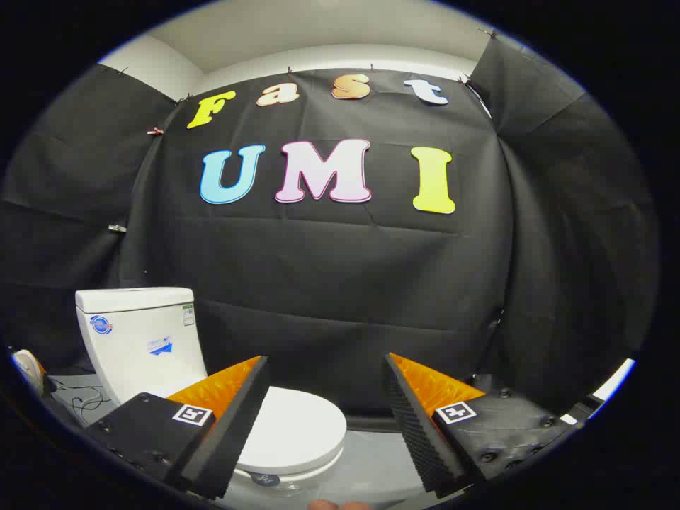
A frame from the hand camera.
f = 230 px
**Question:** Find the distance between the toilet at pixel (x=166, y=369) and the dark cloth wall at pixel (x=322, y=283). A rough figure will do.
**Answer:** around 57 centimeters

**Question:** Nearer to camera: the white tank at pixel (x=138, y=339), or the dark cloth wall at pixel (x=322, y=283)?
**Answer:** the white tank

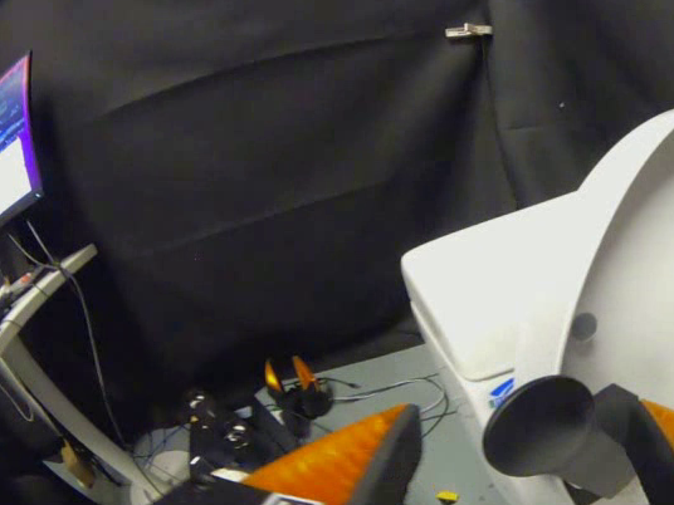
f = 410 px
**Question:** Find the distance between the single white toilet at pixel (x=491, y=307) and the surface at (x=221, y=28). A rough figure will do.
**Answer:** around 96 centimeters

**Question:** Nearer to camera: the single white toilet at pixel (x=491, y=307), or the surface at (x=218, y=30)?
**Answer:** the single white toilet at pixel (x=491, y=307)

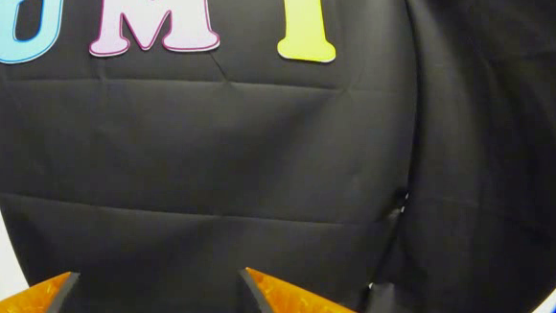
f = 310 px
**Question:** Find the distance between the surface at (x=237, y=35) and the surface at (x=185, y=54). A rough figure will do.
**Answer:** around 15 centimeters

